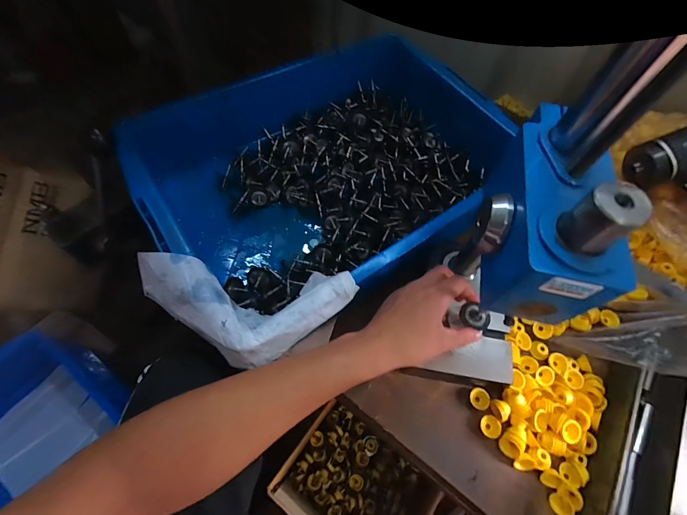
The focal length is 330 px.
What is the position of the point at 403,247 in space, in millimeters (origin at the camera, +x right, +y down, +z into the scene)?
(69, -11, 384)

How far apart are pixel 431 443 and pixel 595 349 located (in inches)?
9.81

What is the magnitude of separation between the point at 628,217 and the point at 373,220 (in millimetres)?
339

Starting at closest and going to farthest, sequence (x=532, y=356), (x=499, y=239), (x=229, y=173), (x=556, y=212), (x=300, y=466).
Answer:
(x=556, y=212), (x=499, y=239), (x=532, y=356), (x=229, y=173), (x=300, y=466)

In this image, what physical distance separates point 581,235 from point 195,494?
0.339m

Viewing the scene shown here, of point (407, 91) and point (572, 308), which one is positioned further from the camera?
point (407, 91)

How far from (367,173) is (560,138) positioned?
0.327 metres

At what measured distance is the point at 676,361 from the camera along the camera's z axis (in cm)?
40.2

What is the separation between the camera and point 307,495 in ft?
1.962

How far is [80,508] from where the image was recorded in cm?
21.2

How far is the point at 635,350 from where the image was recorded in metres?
0.421

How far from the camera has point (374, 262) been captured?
0.368 metres

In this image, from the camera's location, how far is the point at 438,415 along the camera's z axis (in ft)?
1.370

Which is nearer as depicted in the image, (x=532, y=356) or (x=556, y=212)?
(x=556, y=212)

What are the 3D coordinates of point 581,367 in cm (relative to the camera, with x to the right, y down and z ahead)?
(31.6, 14.6, 44.4)

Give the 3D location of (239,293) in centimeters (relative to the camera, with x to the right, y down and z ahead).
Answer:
(-13.6, 4.7, 43.7)

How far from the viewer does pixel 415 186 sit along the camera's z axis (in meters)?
0.541

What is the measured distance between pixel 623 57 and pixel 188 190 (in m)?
0.485

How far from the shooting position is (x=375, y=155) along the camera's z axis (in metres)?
0.560

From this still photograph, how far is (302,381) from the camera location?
0.937 feet

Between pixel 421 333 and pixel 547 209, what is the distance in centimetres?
15.6

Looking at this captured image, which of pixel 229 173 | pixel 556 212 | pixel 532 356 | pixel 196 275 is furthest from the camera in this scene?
pixel 229 173

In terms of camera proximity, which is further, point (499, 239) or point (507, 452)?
point (507, 452)
